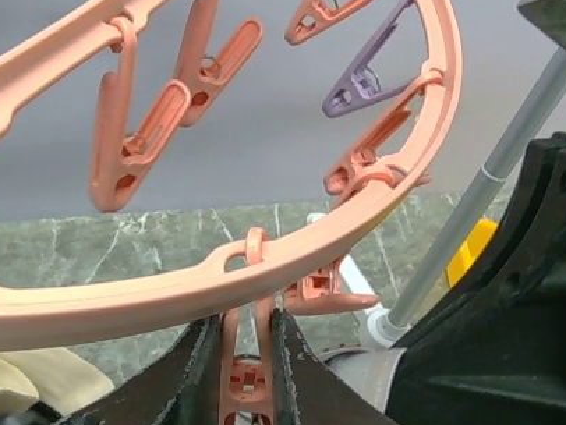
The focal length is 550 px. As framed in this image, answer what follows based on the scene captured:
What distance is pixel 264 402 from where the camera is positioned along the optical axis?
0.504 ft

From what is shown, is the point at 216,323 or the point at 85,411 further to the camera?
the point at 216,323

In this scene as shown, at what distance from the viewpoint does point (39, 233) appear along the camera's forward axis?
1.949 feet

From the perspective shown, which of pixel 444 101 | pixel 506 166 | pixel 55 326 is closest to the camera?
pixel 55 326

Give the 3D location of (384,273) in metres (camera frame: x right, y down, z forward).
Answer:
(0.132, 0.081, 0.713)

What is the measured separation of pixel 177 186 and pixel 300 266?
545 millimetres

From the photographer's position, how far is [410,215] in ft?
2.70

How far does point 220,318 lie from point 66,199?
53.6 centimetres

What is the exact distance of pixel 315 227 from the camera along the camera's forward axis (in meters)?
0.15

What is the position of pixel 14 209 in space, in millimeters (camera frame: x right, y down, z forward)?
(-296, -3, 595)

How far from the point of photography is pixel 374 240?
2.482ft

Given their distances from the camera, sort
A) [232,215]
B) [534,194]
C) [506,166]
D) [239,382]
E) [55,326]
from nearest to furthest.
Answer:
[55,326]
[239,382]
[534,194]
[506,166]
[232,215]

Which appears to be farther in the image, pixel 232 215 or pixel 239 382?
pixel 232 215

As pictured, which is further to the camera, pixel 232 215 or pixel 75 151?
pixel 232 215

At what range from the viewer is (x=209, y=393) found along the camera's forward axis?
0.10m

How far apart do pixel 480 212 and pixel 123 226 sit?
392mm

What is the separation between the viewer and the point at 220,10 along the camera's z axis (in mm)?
527

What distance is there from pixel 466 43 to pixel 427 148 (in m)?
0.56

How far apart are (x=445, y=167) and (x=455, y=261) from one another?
0.19m

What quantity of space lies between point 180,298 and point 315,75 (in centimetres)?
53.9

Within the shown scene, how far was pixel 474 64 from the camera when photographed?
71.5 centimetres

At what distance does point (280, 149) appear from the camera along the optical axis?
685 millimetres

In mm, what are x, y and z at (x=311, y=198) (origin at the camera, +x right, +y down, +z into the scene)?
(40, -19, 773)
